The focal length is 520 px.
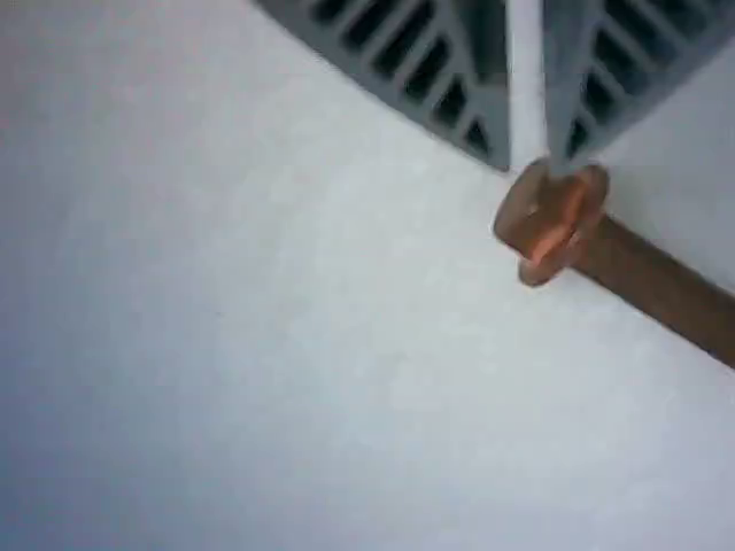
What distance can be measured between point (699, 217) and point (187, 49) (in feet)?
0.78

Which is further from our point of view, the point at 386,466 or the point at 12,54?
the point at 12,54

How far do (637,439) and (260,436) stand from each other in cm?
12.5

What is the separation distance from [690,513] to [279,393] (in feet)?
0.45

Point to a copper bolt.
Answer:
(551, 222)

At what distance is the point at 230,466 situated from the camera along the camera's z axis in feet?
0.56

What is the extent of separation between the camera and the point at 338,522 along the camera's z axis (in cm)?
16.2

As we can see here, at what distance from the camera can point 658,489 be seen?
0.17m

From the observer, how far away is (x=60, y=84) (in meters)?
0.24

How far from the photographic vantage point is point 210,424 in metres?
0.18

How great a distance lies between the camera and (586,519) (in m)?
0.16

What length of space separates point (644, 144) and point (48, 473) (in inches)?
9.83

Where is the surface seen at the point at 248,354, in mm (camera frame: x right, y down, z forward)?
(-43, 29, 189)

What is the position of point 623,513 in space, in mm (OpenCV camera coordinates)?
(79, 74, 161)

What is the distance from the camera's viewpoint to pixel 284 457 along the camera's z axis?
171 millimetres

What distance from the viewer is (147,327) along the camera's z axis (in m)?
0.20

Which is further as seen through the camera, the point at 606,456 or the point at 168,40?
the point at 168,40
